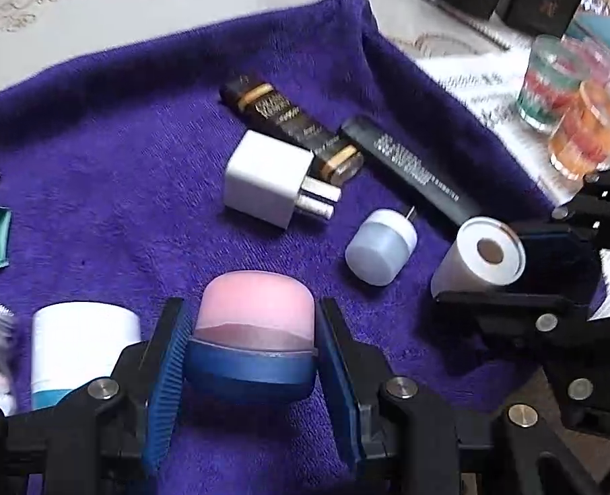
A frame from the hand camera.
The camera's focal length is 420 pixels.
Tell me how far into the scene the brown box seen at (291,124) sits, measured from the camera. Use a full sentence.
The camera is separated from the brown box seen at (291,124) by 0.188m.
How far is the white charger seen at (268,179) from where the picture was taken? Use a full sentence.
From the lens, the white charger seen at (268,179) is about 0.149m away.
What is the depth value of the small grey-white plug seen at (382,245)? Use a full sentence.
The small grey-white plug seen at (382,245) lies at roughly 0.151m from the camera.
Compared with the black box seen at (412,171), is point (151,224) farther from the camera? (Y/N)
N
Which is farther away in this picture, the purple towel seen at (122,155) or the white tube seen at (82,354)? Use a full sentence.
Of the purple towel seen at (122,155) and the white tube seen at (82,354), the more distant from the viewpoint is the purple towel.
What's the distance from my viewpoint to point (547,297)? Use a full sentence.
From the lens, point (547,297) is about 0.123m away.
